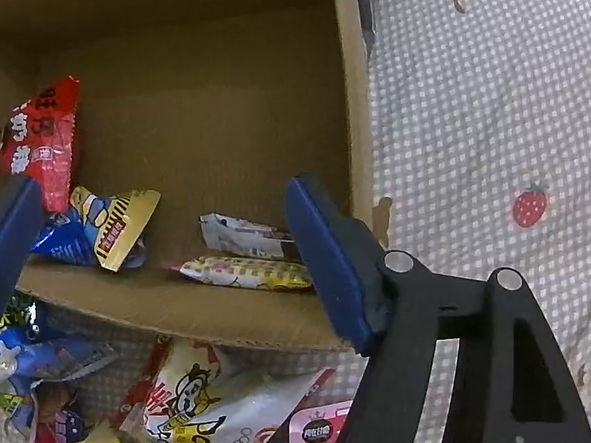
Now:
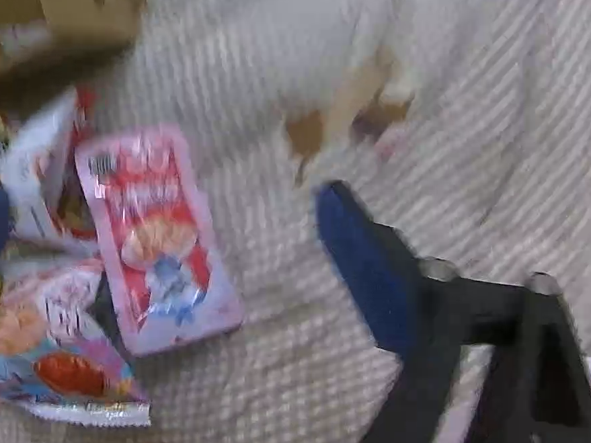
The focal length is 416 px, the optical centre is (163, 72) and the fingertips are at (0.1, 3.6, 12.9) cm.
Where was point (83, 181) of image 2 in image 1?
out of view
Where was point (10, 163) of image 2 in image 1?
[226, 431]
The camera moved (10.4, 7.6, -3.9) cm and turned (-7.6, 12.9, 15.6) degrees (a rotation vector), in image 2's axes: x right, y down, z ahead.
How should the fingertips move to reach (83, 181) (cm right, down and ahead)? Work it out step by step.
In image 1: out of view, so can't triangulate
Depth by eye: about 19.1 cm
Right of the camera: about -3.8 cm
Down from the camera: about 5.2 cm
Offset = (right, down, depth) - fingertips = (-3.8, 5.2, 19.1) - (0.1, 3.6, 12.9) = (-3.9, 1.6, 6.2) cm
Between the fingers? no
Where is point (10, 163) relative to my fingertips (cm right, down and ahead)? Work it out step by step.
In image 1: (226, 431)
Lens distortion: too large to triangulate
Depth by eye: about 18.6 cm
Right of the camera: about -7.3 cm
Down from the camera: about 4.3 cm
Offset = (right, down, depth) - fingertips = (-7.3, 4.3, 18.6) - (0.1, 3.6, 12.9) = (-7.4, 0.7, 5.7) cm
Between the fingers? no
